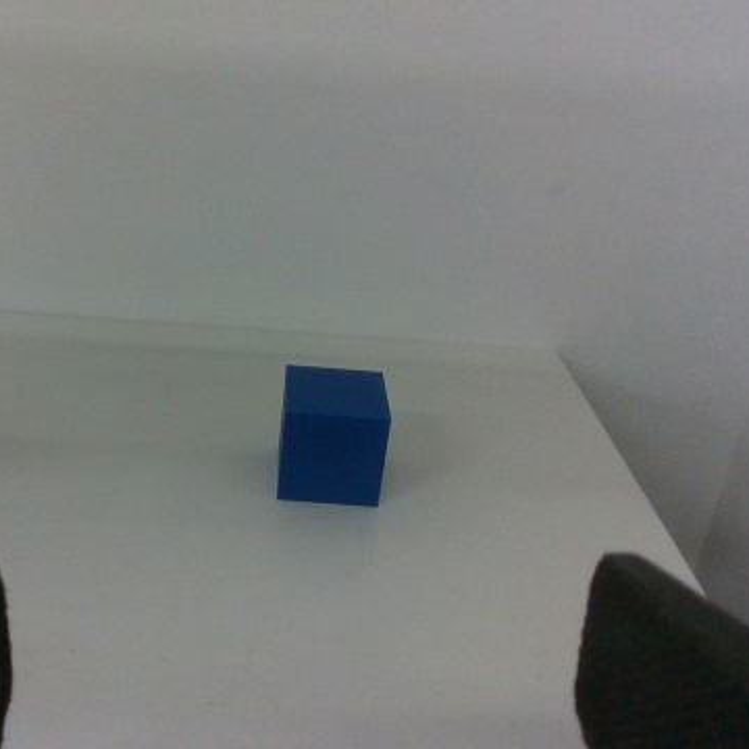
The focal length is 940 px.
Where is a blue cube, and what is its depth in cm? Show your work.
Pixel: (333, 435)
Opposite edges: (330, 502), (339, 369)
Apparent size = √((339 - 330)² + (502 - 369)²) = 133 px
Real size ≈ 6.6 cm
Distance from the camera = focal length × real size / apparent size = 940 × 6.6 / 133 = 46.6 cm
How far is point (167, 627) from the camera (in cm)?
38.2
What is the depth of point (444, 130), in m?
0.59
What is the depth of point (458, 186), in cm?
61.0
